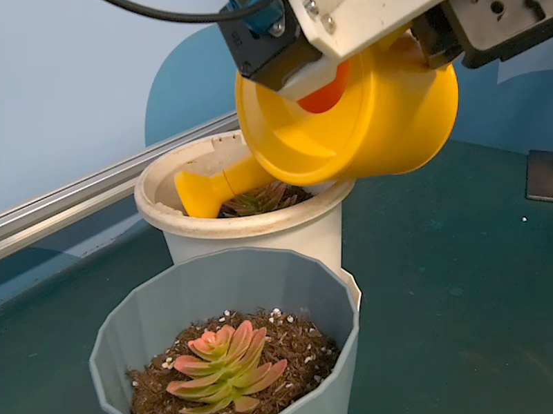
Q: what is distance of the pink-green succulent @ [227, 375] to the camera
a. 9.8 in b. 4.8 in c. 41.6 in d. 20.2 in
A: a. 9.8 in
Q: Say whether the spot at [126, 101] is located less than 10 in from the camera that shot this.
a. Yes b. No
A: b. No
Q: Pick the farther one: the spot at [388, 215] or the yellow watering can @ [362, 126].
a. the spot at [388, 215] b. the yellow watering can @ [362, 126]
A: a. the spot at [388, 215]
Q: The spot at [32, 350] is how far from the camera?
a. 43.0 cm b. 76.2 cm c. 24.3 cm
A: a. 43.0 cm
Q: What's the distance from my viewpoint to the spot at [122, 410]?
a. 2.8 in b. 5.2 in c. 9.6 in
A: c. 9.6 in
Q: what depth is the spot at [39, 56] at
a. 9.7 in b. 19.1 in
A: b. 19.1 in
